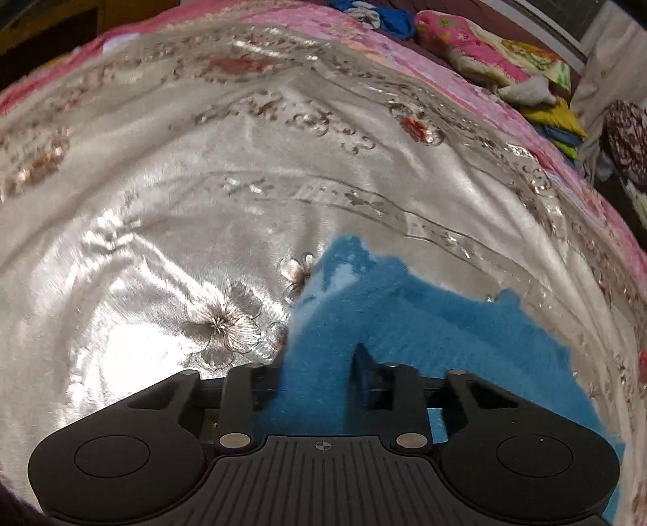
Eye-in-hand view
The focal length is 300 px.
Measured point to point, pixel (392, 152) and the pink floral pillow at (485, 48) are 119.3 cm apart.
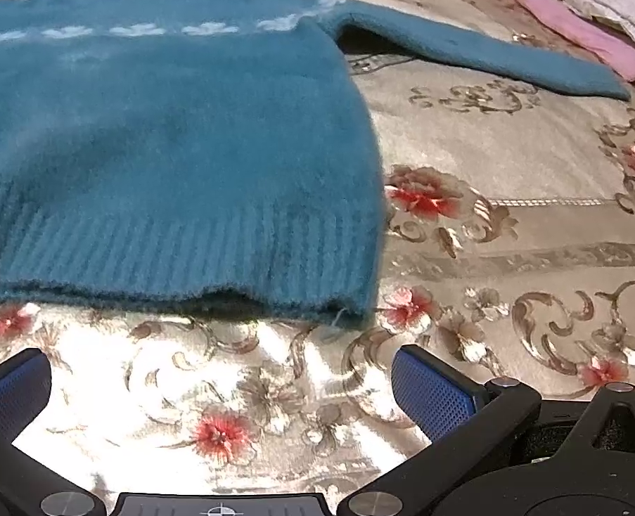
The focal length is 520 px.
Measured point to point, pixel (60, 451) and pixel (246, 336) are 8.9 cm apart.
